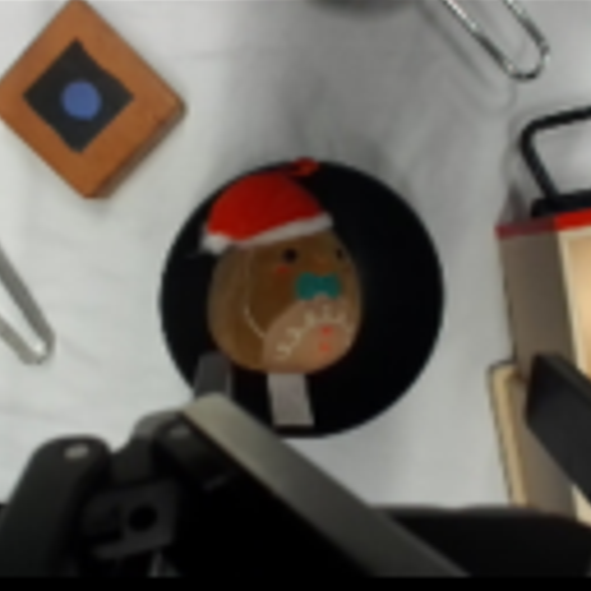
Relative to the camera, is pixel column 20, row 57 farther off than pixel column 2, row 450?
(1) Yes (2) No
(2) No
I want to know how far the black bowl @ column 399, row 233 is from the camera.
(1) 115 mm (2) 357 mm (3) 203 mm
(2) 357 mm
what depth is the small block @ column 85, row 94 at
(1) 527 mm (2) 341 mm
(2) 341 mm
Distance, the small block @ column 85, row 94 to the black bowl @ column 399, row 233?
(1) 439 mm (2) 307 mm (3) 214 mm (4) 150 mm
(3) 214 mm
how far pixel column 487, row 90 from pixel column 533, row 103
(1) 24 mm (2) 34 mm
(2) 34 mm
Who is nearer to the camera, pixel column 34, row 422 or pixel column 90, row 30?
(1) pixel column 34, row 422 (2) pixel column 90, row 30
(2) pixel column 90, row 30
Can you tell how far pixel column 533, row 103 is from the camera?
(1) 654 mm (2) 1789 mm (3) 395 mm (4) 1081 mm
(3) 395 mm
